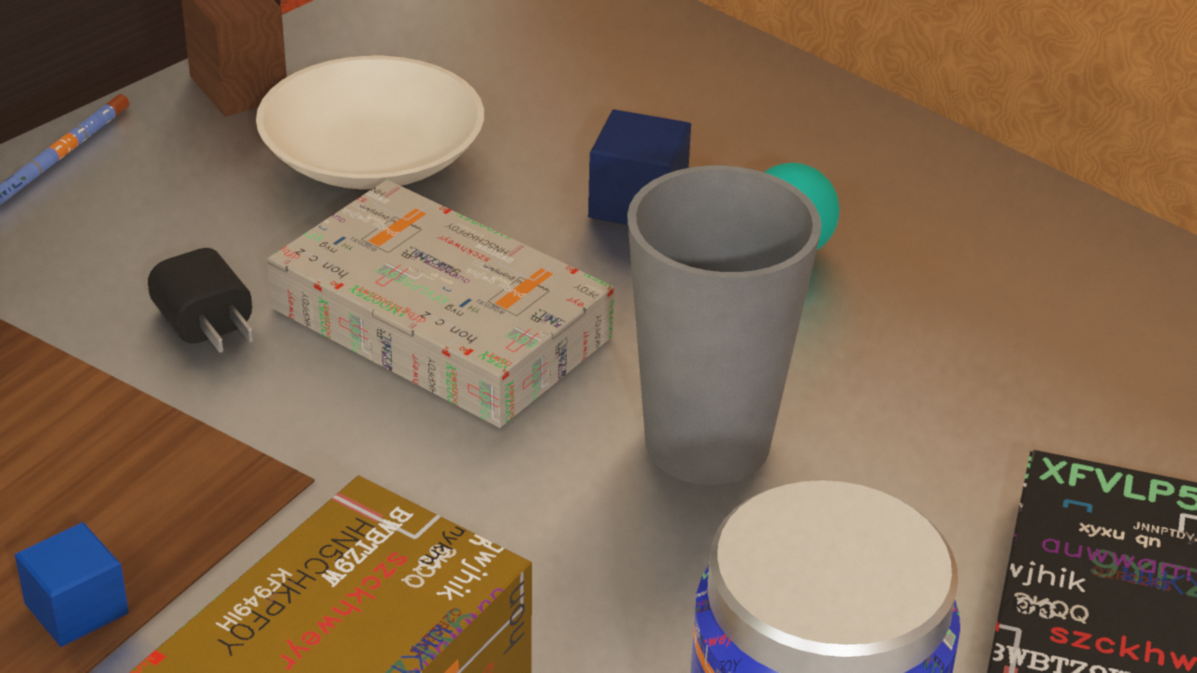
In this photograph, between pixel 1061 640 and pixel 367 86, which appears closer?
pixel 1061 640

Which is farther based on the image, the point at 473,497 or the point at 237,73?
the point at 237,73

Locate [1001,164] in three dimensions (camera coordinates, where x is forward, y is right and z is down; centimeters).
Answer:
(96.3, 18.2, -7.8)

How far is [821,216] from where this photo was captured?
2.882ft

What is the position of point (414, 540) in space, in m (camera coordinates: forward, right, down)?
(0.656, -0.057, 0.063)

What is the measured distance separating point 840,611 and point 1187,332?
358 mm

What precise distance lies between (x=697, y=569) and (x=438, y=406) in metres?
0.130

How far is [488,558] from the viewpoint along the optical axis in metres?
0.650

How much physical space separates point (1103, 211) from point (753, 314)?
0.269 metres

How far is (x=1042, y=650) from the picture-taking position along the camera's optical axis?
0.695 meters

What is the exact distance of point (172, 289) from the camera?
83.9cm

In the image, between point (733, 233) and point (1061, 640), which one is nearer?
point (1061, 640)

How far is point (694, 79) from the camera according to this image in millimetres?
1013

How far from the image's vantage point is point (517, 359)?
0.802 meters

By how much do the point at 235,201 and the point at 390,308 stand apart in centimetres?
13.6

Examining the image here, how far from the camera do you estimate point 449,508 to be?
2.545 feet

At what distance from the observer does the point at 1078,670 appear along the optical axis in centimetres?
68.8
